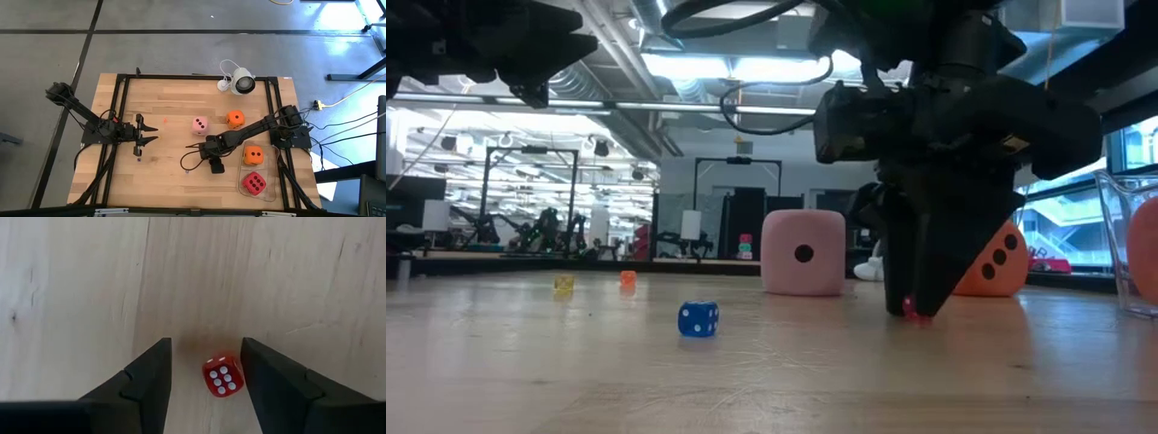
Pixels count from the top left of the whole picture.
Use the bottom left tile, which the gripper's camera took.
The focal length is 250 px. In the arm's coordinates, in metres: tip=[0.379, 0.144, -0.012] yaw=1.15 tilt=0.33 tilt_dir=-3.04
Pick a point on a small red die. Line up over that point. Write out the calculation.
Small red die: pixel (222, 376)
Where the gripper would land: (210, 348)
Offset right in the image: about 0.006 m
Offset up in the image: about -0.011 m
Image right, in the arm's axes = (cos(yaw), sin(yaw)) = (cos(1.15), sin(1.15)) = (0.408, 0.913)
Image up, in the arm's axes = (-sin(yaw), cos(yaw)) = (-0.913, 0.408)
Move = offset right * image right + offset up * image up = 0.006 * (0.408, 0.913) + (-0.011) * (-0.913, 0.408) = (0.012, 0.001) m
Target = tip + move = (0.379, 0.144) + (0.012, 0.001) = (0.391, 0.145) m
Length of the move = sqrt(0.012^2 + 0.001^2) = 0.012 m
Lined up already (within 0.02 m)? 0.012 < 0.02, so yes
